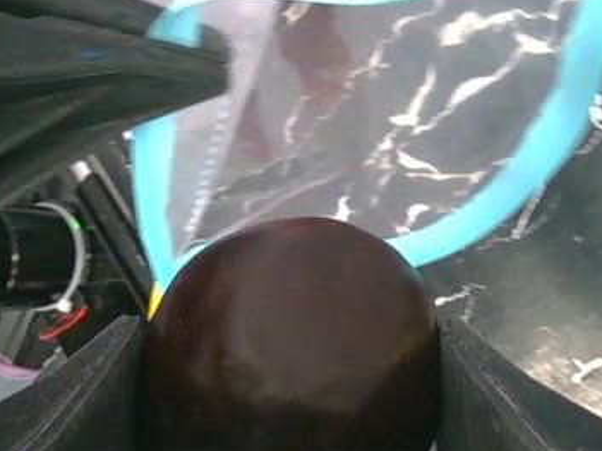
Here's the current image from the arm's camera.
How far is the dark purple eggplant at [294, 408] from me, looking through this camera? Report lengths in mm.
120mm

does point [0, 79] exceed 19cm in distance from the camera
nope

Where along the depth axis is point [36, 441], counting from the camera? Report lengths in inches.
3.3in

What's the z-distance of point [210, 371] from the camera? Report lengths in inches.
4.9in

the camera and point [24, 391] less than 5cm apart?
nope

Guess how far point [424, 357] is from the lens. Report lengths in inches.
5.1in

